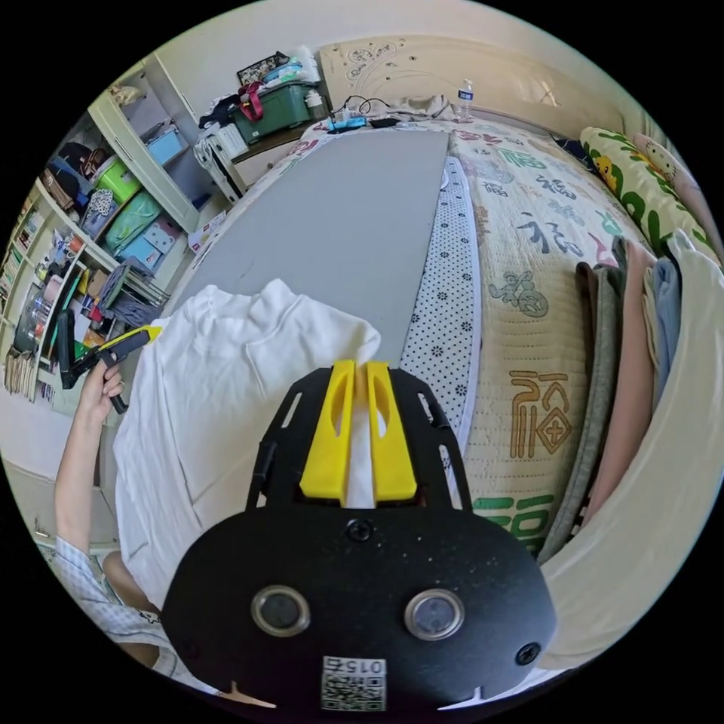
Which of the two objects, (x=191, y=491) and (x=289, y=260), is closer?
(x=191, y=491)

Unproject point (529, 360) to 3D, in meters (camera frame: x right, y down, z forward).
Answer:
(0.194, -0.014, 0.210)

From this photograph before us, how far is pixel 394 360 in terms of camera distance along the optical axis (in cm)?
23.8

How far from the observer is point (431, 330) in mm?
244

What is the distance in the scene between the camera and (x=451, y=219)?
0.299m

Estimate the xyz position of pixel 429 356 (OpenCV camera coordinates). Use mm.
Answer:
(72, -17, 235)

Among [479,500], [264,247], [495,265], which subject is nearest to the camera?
[479,500]

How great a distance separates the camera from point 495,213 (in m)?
0.294

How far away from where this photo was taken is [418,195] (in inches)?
13.21

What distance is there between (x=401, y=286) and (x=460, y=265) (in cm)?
9.5

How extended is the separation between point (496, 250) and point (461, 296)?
4.84 inches

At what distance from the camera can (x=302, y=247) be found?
1.115 feet

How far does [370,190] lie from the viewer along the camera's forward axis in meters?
0.371

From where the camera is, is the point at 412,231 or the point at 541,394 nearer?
the point at 541,394

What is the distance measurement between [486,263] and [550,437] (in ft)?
0.808

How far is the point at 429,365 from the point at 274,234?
1.370 ft

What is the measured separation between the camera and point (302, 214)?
0.387 m

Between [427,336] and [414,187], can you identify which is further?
[414,187]

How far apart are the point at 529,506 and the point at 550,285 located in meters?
0.292

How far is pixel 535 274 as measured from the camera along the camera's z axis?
0.239 metres

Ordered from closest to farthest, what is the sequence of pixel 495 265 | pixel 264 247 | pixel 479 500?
pixel 479 500
pixel 495 265
pixel 264 247

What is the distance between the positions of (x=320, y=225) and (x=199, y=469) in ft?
1.527

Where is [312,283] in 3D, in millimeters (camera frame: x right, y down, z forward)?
(-80, -133, 301)
